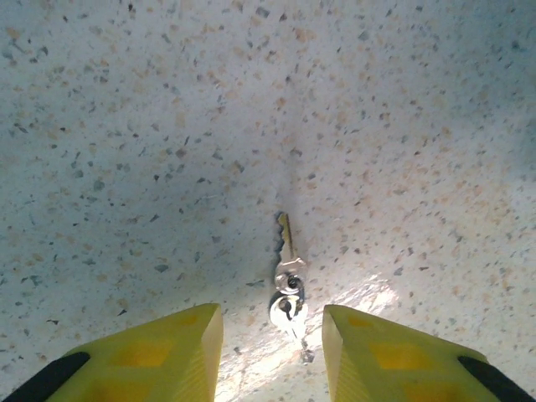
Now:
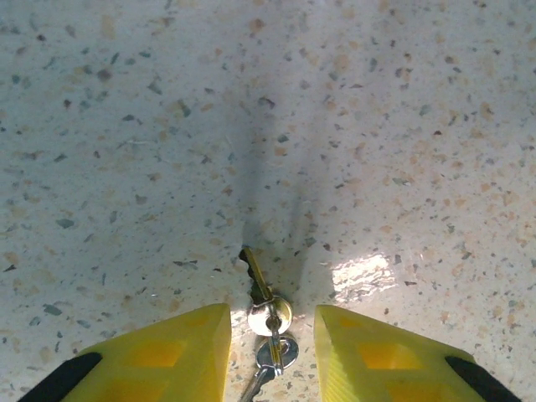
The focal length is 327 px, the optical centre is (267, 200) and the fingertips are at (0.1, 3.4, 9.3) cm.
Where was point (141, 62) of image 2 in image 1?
[206, 139]
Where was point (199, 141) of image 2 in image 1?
[253, 189]
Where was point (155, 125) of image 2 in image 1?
[220, 182]
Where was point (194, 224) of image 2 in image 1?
[258, 250]
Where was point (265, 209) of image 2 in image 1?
[308, 230]
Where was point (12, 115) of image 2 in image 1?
[117, 193]
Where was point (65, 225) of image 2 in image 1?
[162, 269]
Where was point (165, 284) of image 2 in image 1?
[242, 303]
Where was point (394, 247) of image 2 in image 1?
[405, 242]
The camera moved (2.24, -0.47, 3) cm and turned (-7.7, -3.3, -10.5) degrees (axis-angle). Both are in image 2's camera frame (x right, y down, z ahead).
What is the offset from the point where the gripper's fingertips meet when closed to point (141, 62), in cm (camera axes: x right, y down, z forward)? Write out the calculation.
Match in image 1: (206, 139)
Lens distortion: small
Without the rotation = (206, 139) rotated by (7.7, 3.3, 10.5) degrees = (240, 84)
Disparity in x = 240 - 141 = 99 px
Pixels from centre = 240 - 267 = -27 px
Depth = (focal length * move right - pixels from centre * move ahead) / disparity = (327 * 2.24 - (-27) * 3) / 99 = (732.48 - (-81)) / 99 = 813.48 / 99 = 8.2 cm
Right of the camera = (x - centre x) * depth / focal length = (141 - 267) * 8.2 / 327 = -3.2 cm
Down from the camera = (y - centre y) * depth / focal length = (62 - 200) * 8.2 / 327 = -3.5 cm
From the fingertips = (right, down, depth) - fingertips = (-3.2, -3.5, 8.2) - (0.1, 3.4, 9.3) = (-3.3, -6.9, -1.1) cm
Between the fingers? no
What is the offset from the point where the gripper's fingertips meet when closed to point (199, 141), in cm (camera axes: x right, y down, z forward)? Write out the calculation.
Match in image 1: (253, 189)
Lens distortion: small
Without the rotation = (253, 189) rotated by (7.7, 3.3, 10.5) degrees = (278, 144)
Disparity in x = 278 - 199 = 79 px
Pixels from centre = 278 - 267 = 11 px
Depth = (focal length * move right - pixels from centre * move ahead) / disparity = (327 * 2.24 - 11 * 3) / 79 = (732.48 - 33) / 79 = 699.48 / 79 = 8.9 cm
Right of the camera = (x - centre x) * depth / focal length = (199 - 267) * 8.9 / 327 = -1.9 cm
Down from the camera = (y - centre y) * depth / focal length = (141 - 200) * 8.9 / 327 = -1.6 cm
From the fingertips = (right, down, depth) - fingertips = (-1.9, -1.6, 8.9) - (0.1, 3.4, 9.3) = (-2.0, -5.0, -0.4) cm
Between the fingers? no
